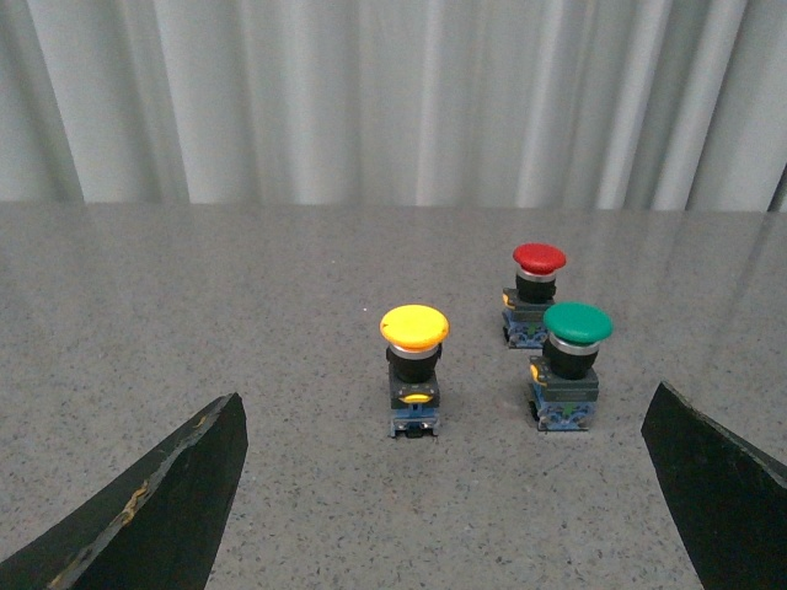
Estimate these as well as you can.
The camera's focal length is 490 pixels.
- Taking the yellow cap at (413, 328) as the reference point, is the green button at (578, 322) to the right or to the left in the picture?
- right
- Is the 7 centimetres opening of the gripper too small for the green button at (578, 322)? (yes/no)
- no
- Is the yellow cap at (413, 328) narrower than 7 centimetres or not? (yes/no)
- yes
